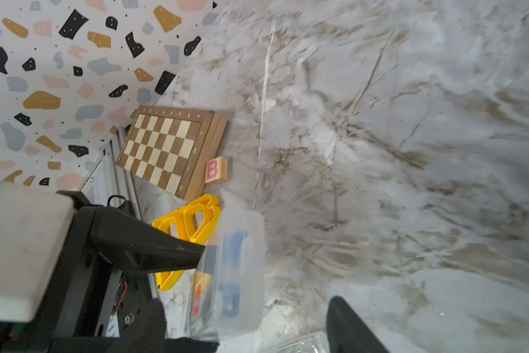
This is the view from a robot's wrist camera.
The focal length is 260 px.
If the photo were rotated 180 degrees, which side would the chessboard located at (175, 137) end up on, right or left?
Right.
If the camera were level and pointing due south, would the chessboard located at (175, 137) be toward the west or east?
East.
